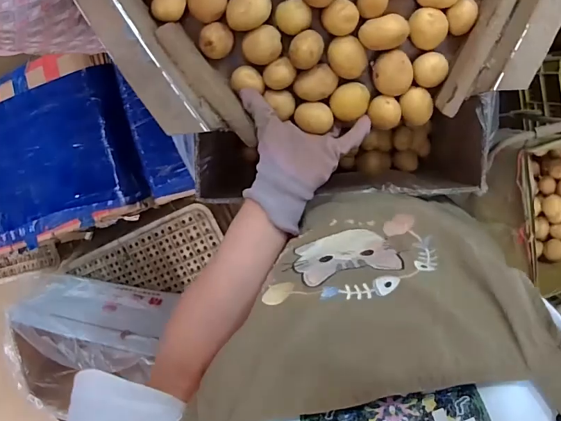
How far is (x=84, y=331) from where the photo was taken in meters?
0.854

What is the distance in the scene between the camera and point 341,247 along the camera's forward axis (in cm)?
35.1

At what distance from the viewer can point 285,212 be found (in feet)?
1.383

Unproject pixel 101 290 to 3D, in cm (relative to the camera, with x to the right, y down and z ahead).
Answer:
(-48.1, 21.8, 105.9)

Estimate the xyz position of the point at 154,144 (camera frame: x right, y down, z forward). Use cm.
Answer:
(-26.8, -13.0, 86.9)

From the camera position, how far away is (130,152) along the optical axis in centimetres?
94.2

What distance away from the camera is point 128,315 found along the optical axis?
980 mm

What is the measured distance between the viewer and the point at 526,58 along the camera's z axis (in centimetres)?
34.4

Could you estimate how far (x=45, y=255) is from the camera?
1.148 m

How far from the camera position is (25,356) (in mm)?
887

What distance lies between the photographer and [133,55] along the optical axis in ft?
1.185
